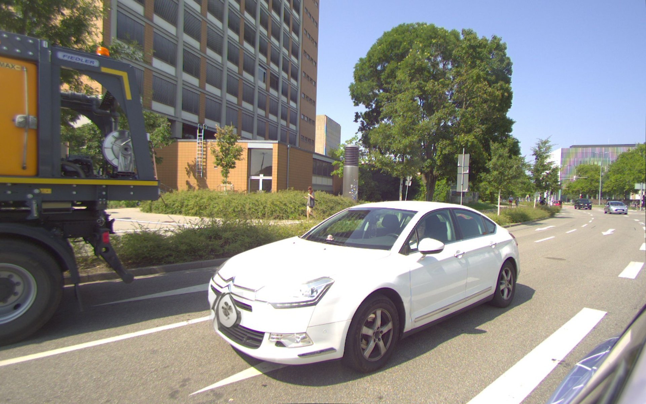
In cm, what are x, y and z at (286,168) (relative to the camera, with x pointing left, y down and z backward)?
(254, -223, -2645)

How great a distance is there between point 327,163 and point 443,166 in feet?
37.2

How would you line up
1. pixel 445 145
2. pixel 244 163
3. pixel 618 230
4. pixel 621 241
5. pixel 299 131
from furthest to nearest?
pixel 299 131
pixel 445 145
pixel 244 163
pixel 618 230
pixel 621 241

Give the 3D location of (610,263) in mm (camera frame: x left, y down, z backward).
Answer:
(-7024, 1507, -8035)

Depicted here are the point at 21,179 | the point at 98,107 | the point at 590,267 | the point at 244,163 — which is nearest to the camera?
the point at 21,179

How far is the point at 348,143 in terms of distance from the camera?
2478cm

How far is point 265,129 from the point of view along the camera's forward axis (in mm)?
47131

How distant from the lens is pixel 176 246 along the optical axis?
7496mm

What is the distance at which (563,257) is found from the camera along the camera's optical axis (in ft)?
28.7

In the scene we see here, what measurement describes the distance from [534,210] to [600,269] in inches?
852

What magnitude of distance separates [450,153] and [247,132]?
80.6ft

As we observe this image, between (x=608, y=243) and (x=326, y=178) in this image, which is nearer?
(x=608, y=243)

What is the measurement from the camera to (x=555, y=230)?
56.1ft

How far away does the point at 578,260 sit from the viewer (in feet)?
27.7

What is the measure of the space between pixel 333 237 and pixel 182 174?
2521 centimetres

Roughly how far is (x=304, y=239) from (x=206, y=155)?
2425 cm

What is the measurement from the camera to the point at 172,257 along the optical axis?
273 inches

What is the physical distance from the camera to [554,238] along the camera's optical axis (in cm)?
1335

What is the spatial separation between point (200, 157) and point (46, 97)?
22.7 m

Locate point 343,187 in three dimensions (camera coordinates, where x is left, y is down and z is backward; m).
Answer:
(-1.53, -0.63, -20.44)

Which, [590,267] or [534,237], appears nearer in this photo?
[590,267]

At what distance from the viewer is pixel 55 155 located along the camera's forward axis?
17.4 feet

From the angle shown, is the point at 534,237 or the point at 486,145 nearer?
the point at 534,237
